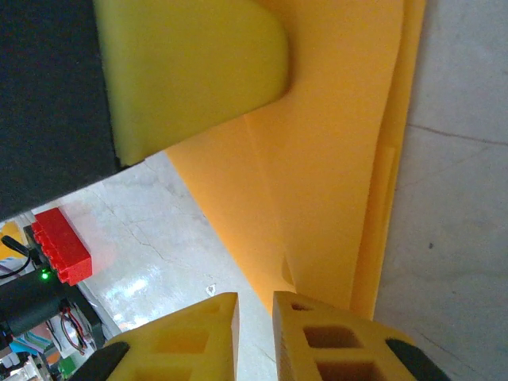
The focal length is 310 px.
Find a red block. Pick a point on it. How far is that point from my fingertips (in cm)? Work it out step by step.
Where the fingertips would meet: at (255, 309), depth ≈ 9.3 cm
Red block: at (64, 249), depth ≈ 26.0 cm
Ahead = object depth - fingertip depth = 26.0 - 9.3 = 16.7 cm
Right of the fingertips ≈ -15.8 cm
Down from the fingertips ≈ 1.4 cm
Total distance = √(ahead² + right² + down²) = √(16.7² + (-15.8)² + 1.4²) = 23.0 cm
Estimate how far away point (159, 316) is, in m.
0.196
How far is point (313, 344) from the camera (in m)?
0.072
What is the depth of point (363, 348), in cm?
6.0
